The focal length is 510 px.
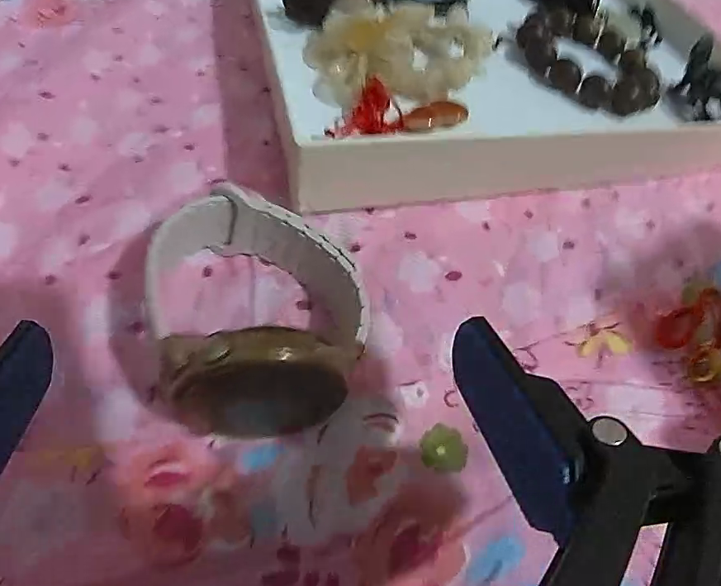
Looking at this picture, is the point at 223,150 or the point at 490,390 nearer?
the point at 490,390

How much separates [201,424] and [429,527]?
0.065 m

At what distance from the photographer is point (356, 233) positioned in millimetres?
172

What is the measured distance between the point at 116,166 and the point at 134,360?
0.267 feet

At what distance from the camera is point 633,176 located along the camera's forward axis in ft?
0.661

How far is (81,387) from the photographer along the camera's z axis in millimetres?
126

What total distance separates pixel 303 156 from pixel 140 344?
74mm

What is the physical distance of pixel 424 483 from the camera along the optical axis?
129mm

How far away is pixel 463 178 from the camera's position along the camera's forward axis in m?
0.175

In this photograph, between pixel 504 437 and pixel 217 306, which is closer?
pixel 504 437

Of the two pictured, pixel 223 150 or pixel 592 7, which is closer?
pixel 223 150

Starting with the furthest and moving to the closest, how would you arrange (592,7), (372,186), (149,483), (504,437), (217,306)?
(592,7)
(372,186)
(217,306)
(149,483)
(504,437)

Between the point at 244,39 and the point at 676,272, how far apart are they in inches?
9.10

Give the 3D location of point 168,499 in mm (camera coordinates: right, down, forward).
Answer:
(-45, 54, 115)

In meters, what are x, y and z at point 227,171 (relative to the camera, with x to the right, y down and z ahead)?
(-0.048, -0.044, 0.179)

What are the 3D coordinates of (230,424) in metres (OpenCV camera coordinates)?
(-0.031, 0.034, 0.125)

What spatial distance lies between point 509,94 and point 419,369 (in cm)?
15.2

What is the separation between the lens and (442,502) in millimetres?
127

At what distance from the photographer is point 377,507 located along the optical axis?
124mm

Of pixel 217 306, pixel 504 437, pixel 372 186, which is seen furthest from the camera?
pixel 372 186

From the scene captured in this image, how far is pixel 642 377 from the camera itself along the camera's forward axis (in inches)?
6.04

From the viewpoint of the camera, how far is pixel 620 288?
0.173 meters

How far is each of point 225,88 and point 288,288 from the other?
0.108 metres
